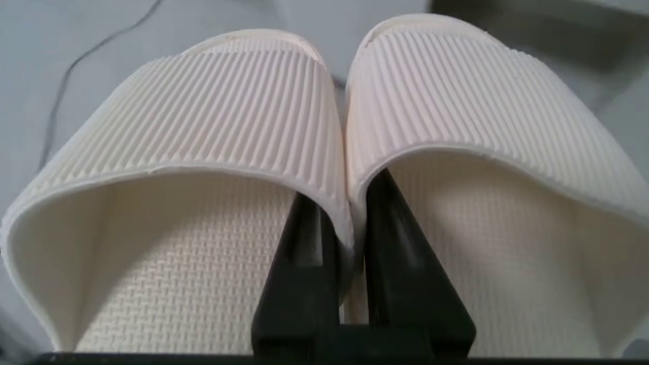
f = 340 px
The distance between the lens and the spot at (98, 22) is 105.5 centimeters.
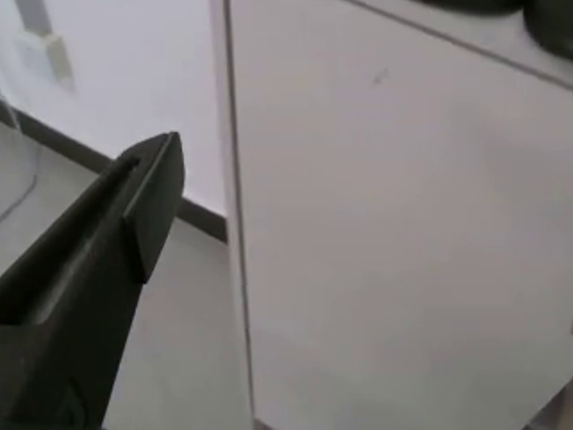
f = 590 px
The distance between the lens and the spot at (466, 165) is 30.1 centimeters.
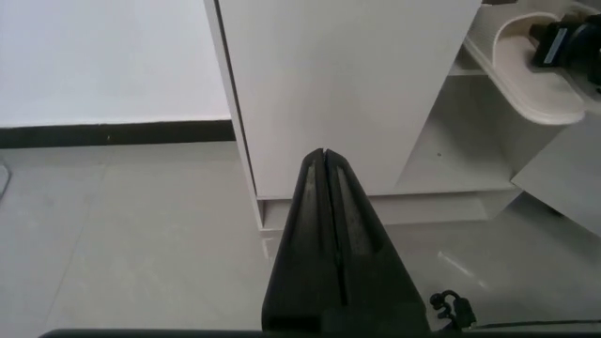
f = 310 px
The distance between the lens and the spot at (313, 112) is 41.9 centimeters.
